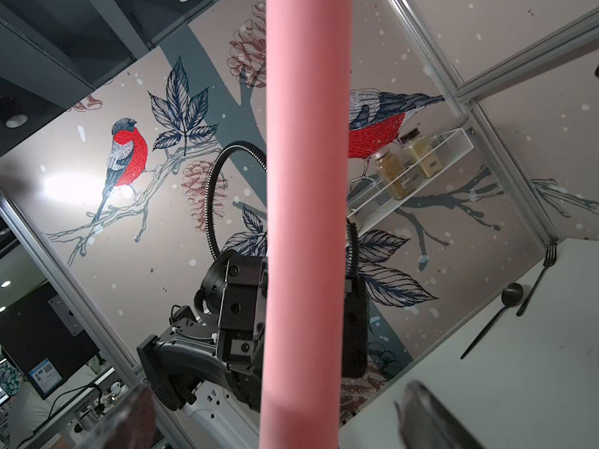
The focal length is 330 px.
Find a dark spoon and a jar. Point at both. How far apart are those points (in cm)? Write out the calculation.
Dark spoon: pixel (511, 296), depth ~ 72.3 cm
Jar: pixel (390, 168), depth ~ 73.6 cm
Offset in the image plane ~ 37.0 cm
Depth offset = 73.6 - 72.3 = 1.3 cm
Total distance = sqrt(offset in the image plane**2 + depth offset**2) = sqrt(37.0**2 + 1.3**2) = 37.0 cm
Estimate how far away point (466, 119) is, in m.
0.827
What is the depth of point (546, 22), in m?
0.583
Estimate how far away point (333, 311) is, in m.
0.083
